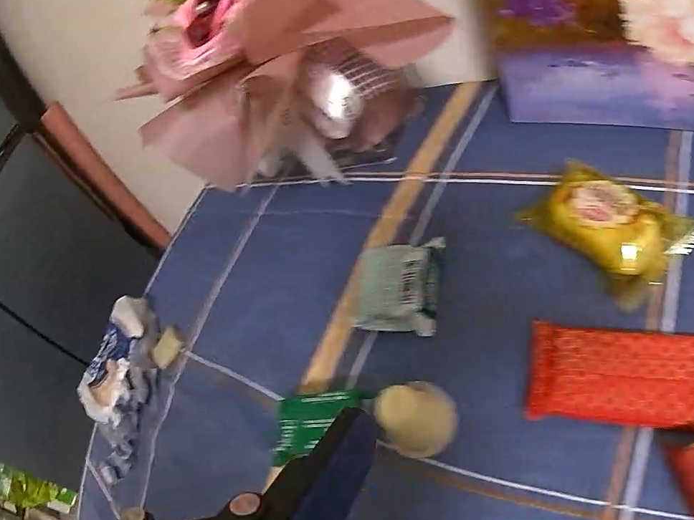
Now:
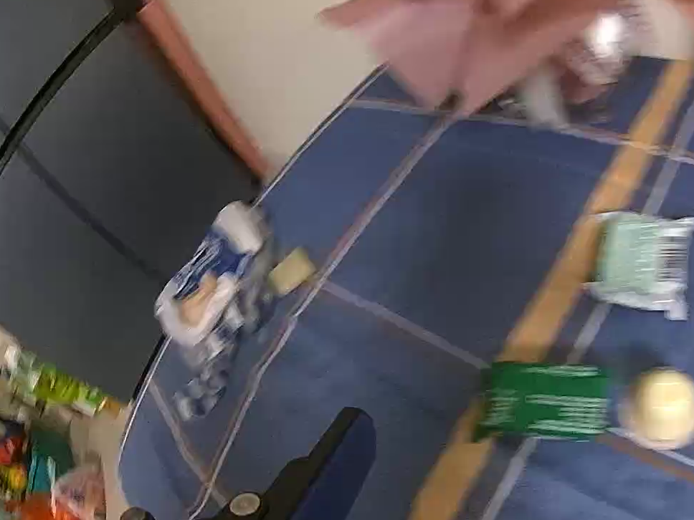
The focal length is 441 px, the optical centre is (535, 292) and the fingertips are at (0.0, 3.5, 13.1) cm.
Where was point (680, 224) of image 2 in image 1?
[423, 247]
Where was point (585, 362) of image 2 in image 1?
[355, 387]
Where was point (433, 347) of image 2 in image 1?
[257, 393]
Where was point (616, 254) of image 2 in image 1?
[368, 287]
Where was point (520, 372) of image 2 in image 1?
[300, 403]
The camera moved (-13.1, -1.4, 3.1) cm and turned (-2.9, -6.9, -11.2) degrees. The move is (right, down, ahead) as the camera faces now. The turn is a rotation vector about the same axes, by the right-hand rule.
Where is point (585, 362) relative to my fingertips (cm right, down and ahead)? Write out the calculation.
Same point in image 1: (355, 387)
Lens distortion: too large to triangulate
Depth by eye ≈ 27.3 cm
Right of the camera = (x − centre x) × depth ÷ focal length = (585 − 535) × 27.3 ÷ 441 = 3.1 cm
Down from the camera = (y − centre y) × depth ÷ focal length = (362 − 292) × 27.3 ÷ 441 = 4.3 cm
Offset = (right, down, depth) − fingertips = (3.1, 4.3, 27.3) − (0.0, 3.5, 13.1) = (3.1, 0.8, 14.2) cm
Would closing now pinch that exact spot? no
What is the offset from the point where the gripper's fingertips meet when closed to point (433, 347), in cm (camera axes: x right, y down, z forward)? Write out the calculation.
Same point in image 1: (257, 393)
Lens distortion: too large to triangulate
Depth by eye ≈ 30.3 cm
Right of the camera ≈ -7.2 cm
Down from the camera ≈ 3.9 cm
Offset = (right, down, depth) − fingertips = (-7.2, 3.9, 30.3) − (0.0, 3.5, 13.1) = (-7.2, 0.4, 17.2) cm
Would closing now pinch that exact spot? no
